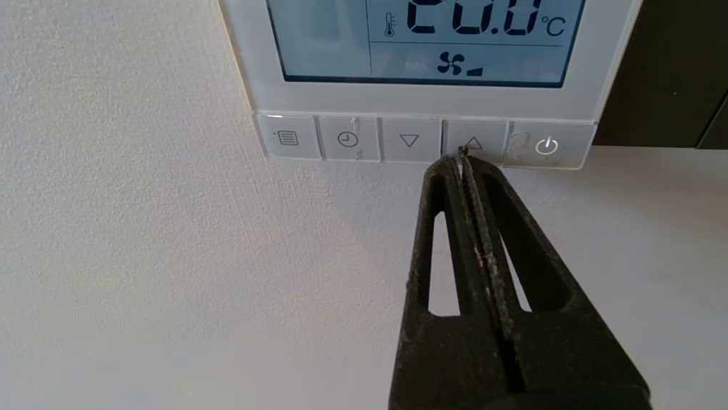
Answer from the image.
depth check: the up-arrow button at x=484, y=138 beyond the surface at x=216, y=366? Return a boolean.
False
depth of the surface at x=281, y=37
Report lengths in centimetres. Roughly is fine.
10 centimetres.
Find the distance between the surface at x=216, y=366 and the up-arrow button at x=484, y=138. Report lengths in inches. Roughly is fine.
7 inches.
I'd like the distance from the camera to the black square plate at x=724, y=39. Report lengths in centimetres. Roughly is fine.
9 centimetres.
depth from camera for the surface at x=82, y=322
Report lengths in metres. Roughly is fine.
0.21 metres.
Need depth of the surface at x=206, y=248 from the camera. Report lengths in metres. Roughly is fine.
0.17 metres.
